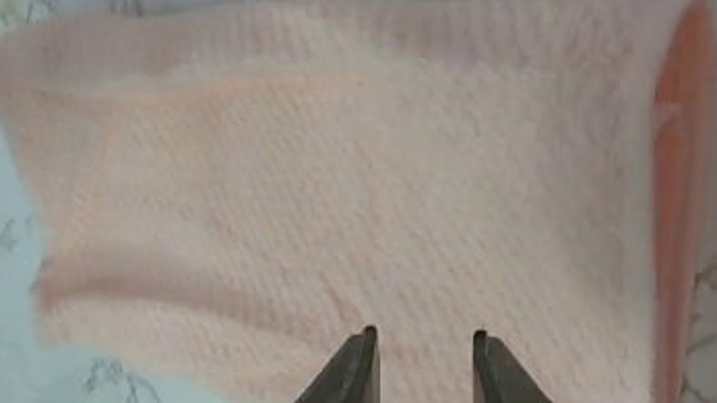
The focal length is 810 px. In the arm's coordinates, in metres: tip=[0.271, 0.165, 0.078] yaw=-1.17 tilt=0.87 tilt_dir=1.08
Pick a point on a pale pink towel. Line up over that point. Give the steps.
Pale pink towel: pixel (265, 178)
Where the gripper would land: (556, 290)
Gap right in the image ≈ -0.097 m
Gap up in the image ≈ 0.018 m
Image right, in the arm's axes = (cos(yaw), sin(yaw)) = (cos(-1.17), sin(-1.17)) = (0.390, -0.921)
Image up, in the arm's axes = (-sin(yaw), cos(yaw)) = (0.921, 0.390)
Move = gap right · image right + gap up · image up = -0.097 · (0.390, -0.921) + 0.018 · (0.921, 0.390) = (-0.021, 0.096) m
Goal = tip + move = (0.271, 0.165) + (-0.021, 0.096) = (0.250, 0.261) m
Distance to move = √((-0.021)² + 0.096²) = 0.098 m
Lined up before the move (within 0.02 m)? 0.098 ≥ 0.02, so no
